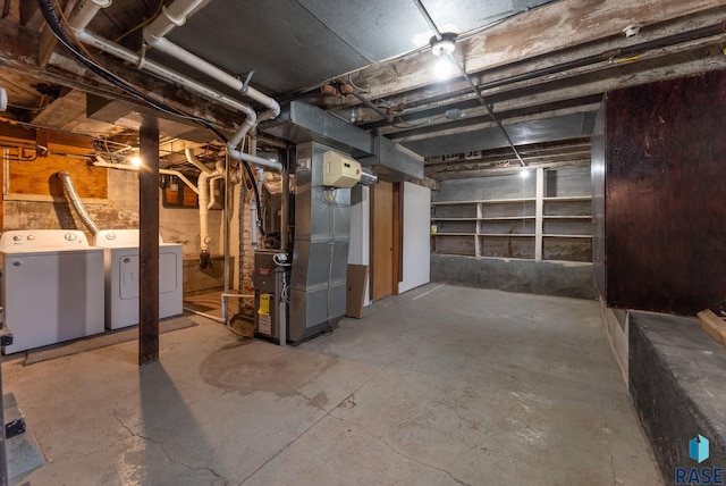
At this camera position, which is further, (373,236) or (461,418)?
(373,236)

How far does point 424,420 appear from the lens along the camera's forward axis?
192 centimetres

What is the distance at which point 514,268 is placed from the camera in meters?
6.00

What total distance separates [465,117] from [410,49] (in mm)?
1338

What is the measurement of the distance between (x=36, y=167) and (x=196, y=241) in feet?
7.46

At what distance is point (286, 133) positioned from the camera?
2.94 m

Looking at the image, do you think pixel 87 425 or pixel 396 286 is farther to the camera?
pixel 396 286

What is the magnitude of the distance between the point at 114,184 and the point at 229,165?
1893mm

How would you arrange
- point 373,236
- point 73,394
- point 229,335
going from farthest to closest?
1. point 373,236
2. point 229,335
3. point 73,394

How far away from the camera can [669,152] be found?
2.09 m

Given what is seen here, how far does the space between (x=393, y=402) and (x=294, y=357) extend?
1120 millimetres

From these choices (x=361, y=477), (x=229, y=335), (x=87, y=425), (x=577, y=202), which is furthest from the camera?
(x=577, y=202)

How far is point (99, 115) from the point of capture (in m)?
2.48

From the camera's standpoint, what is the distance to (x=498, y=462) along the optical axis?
1588mm

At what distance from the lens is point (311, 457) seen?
1.61 meters

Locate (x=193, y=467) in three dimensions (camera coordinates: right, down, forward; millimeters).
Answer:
(-830, 1096, 1539)

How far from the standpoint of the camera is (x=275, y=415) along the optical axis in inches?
77.4

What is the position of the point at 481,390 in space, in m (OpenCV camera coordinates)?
(0.86, 1.07, 2.29)

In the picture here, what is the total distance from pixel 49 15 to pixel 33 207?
3663 millimetres

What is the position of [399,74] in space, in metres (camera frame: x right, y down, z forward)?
(0.29, -1.32, 2.47)

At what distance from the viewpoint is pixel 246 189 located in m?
3.98

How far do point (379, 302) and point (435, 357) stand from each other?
2115 mm

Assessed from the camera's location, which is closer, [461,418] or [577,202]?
[461,418]
